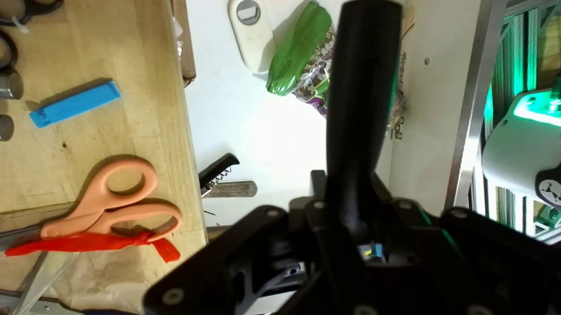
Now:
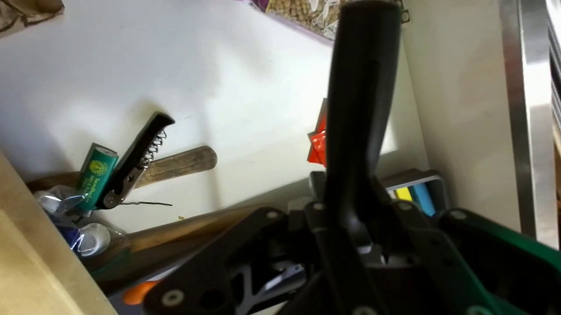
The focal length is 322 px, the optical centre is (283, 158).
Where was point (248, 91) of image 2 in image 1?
[292, 154]
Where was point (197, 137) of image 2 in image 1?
[248, 175]
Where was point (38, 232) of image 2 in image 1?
hidden
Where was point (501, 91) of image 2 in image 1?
[441, 205]
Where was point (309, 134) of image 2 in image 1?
hidden
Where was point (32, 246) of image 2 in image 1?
hidden
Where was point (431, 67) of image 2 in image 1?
[407, 171]
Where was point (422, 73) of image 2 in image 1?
[400, 170]
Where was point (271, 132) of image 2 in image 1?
[297, 182]
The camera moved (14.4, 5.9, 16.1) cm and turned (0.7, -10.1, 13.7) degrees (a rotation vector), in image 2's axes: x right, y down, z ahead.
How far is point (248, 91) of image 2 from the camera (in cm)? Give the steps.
Match in image 1: (292, 154)
Lens distortion: small
With the camera's turn undone = (292, 154) rotated by (-0.7, 10.1, -13.7) degrees = (348, 149)
Parallax in x = 348 − 248 = 100 px
Pixels from centre = 348 − 283 = 65 px
Depth = (focal length × move right − pixels from centre × move ahead) ÷ parallax = (322 × 14.4 − 65 × 16.1) ÷ 100 = (4636.8 − 1046.5) ÷ 100 = 3590.3 ÷ 100 = 35.9 cm
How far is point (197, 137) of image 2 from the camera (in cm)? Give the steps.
Match in image 1: (248, 175)
Lens distortion: small
With the camera's turn undone = (248, 175) rotated by (-0.7, 10.1, -13.7) degrees = (310, 180)
Parallax in x = 310 − 197 = 113 px
Pixels from centre = 310 − 283 = 27 px
Depth = (focal length × move right − pixels from centre × move ahead) ÷ parallax = (322 × 14.4 − 27 × 16.1) ÷ 113 = (4636.8 − 434.7) ÷ 113 = 4202.1 ÷ 113 = 37.2 cm
